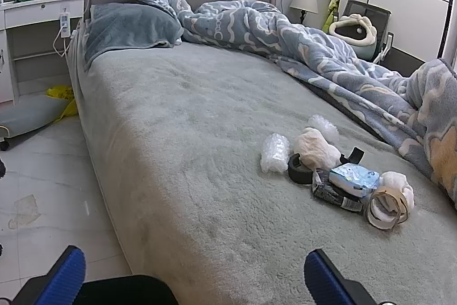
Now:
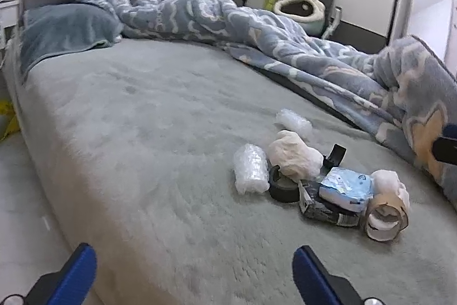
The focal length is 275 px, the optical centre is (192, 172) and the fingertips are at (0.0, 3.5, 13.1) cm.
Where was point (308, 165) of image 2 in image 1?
[325, 157]
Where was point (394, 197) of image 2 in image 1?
[397, 192]
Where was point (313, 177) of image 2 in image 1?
[328, 168]
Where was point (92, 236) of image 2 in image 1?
[135, 198]
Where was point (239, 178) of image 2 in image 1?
[264, 158]
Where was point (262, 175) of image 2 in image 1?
[283, 157]
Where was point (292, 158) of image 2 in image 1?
[311, 149]
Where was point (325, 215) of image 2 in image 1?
[332, 197]
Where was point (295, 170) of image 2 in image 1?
[313, 159]
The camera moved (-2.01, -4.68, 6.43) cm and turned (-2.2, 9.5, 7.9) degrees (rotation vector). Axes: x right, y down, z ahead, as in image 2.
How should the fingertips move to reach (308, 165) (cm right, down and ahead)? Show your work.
Same point in image 1: (325, 157)
Lens distortion: too large to triangulate
Depth by eye ≈ 31.0 cm
Right of the camera ≈ 14.0 cm
Down from the camera ≈ -0.9 cm
From the fingertips = (right, down, depth) − fingertips = (14.0, -0.9, 31.0) − (0.0, 3.5, 13.1) = (14.0, -4.4, 17.9) cm
Would closing now pinch that exact spot? no
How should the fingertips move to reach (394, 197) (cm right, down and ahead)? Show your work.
Same point in image 1: (397, 192)
Lens distortion: large, but it mostly cancels out here
With the camera's turn undone = (397, 192) rotated by (2.2, -9.5, -7.9) degrees = (333, 157)
Shift in x = 333 − 394 = -61 px
Pixels from centre = 333 − 192 = 141 px
Depth = (focal length × move right − pixels from centre × move ahead) ÷ shift = (275 × (-2.01) − 141 × 6.43) ÷ (-61) = (-552.75 − 906.63) ÷ (-61) = -1459.38 ÷ (-61) = 23.9 cm
Right of the camera ≈ 22.0 cm
Down from the camera ≈ 2.7 cm
From the fingertips = (right, down, depth) − fingertips = (22.0, 2.7, 23.9) − (0.0, 3.5, 13.1) = (22.0, -0.8, 10.8) cm
Would closing now pinch that exact spot? no
